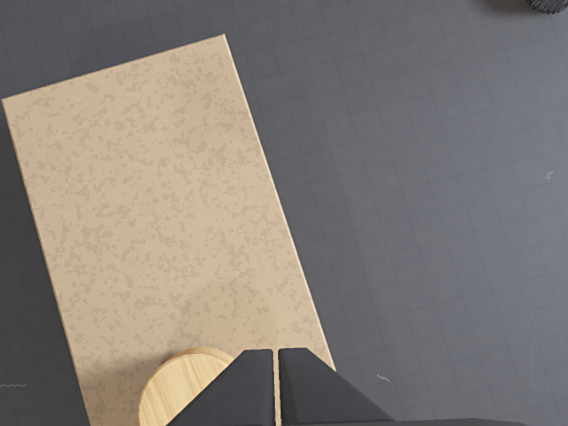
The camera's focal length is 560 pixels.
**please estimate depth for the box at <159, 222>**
about 18.0 centimetres

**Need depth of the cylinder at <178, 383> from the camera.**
about 15.4 centimetres

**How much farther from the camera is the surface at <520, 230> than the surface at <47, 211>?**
about 5.2 centimetres

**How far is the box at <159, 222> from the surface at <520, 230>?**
about 14.6 centimetres

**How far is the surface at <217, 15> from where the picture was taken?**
about 23.6 centimetres

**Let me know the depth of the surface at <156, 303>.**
about 17.7 centimetres

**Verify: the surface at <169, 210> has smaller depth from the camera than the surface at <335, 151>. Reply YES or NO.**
YES

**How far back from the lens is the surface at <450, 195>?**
about 23.1 centimetres

